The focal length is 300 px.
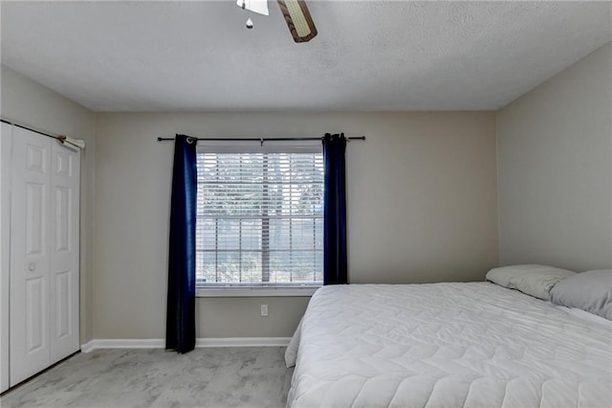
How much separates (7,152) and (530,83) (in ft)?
14.0

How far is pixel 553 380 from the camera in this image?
1121 millimetres

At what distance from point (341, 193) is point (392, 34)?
1.57 m

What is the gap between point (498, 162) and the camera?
3227mm

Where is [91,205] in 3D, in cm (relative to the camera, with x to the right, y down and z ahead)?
(-226, 2, 319)

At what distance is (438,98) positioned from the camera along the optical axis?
2.91m

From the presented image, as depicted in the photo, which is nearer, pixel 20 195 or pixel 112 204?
pixel 20 195

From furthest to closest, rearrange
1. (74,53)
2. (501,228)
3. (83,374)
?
(501,228)
(83,374)
(74,53)

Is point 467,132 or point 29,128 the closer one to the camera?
point 29,128

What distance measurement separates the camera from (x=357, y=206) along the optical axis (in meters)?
3.24

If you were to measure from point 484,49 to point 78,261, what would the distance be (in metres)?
3.96

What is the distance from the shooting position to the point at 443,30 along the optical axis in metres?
1.86

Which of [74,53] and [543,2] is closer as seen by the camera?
[543,2]

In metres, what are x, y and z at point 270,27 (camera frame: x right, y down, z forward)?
(-0.22, -1.07, 1.84)

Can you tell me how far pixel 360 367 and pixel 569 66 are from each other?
8.87ft

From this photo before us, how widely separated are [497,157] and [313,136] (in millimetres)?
1983

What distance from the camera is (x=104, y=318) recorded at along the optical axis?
3186 millimetres

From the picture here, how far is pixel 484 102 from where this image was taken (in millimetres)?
3014

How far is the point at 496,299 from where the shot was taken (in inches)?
86.2

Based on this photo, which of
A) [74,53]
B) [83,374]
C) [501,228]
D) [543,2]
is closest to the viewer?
[543,2]

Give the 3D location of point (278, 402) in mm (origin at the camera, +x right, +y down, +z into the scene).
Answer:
(-195, 1420, 2172)

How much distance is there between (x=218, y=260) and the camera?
3.24 m

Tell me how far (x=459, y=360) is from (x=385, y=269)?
1.95 meters
